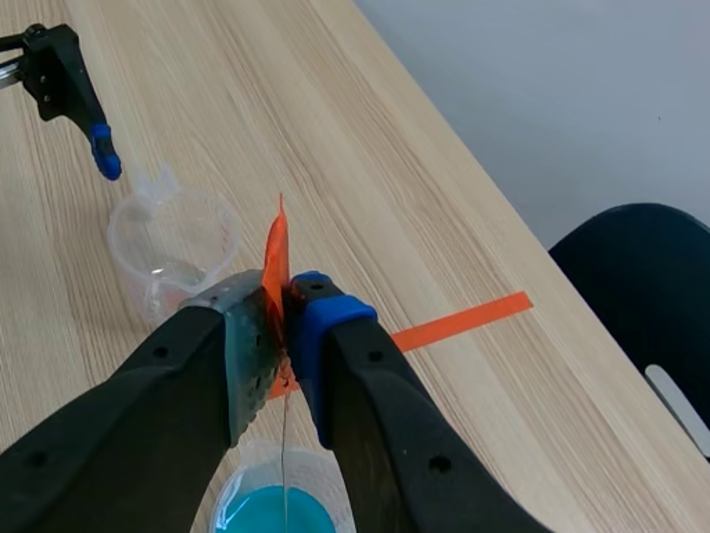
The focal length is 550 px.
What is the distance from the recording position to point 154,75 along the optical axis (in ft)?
2.02

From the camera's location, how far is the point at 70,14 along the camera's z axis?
0.64m

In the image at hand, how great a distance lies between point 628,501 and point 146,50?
0.68m

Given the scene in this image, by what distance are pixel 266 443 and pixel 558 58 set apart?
0.82 m

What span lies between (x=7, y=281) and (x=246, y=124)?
0.29 meters

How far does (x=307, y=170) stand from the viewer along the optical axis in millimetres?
587

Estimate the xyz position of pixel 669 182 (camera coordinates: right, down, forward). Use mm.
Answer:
(606, -161, 1063)

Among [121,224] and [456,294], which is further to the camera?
[456,294]

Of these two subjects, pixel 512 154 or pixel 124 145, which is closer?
pixel 124 145

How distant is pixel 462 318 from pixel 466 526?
1.561ft

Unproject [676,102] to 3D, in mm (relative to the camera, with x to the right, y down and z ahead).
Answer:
(543, -278, 935)

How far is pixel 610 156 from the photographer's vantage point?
1047mm

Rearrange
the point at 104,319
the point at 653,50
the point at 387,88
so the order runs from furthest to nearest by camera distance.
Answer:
1. the point at 653,50
2. the point at 387,88
3. the point at 104,319

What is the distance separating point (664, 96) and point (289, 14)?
0.64 metres

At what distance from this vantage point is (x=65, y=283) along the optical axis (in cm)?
44.1

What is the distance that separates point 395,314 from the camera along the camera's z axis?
507 millimetres

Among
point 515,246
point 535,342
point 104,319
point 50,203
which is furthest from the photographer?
point 515,246

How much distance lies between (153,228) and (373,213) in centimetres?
22.1

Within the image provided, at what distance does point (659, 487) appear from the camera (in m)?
0.47

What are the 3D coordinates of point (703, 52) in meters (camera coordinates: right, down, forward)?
(0.542, -0.333, 0.862)

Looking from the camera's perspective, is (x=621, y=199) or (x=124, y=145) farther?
(x=621, y=199)

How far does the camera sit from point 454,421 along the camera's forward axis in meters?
0.46

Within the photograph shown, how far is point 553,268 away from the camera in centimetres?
59.2
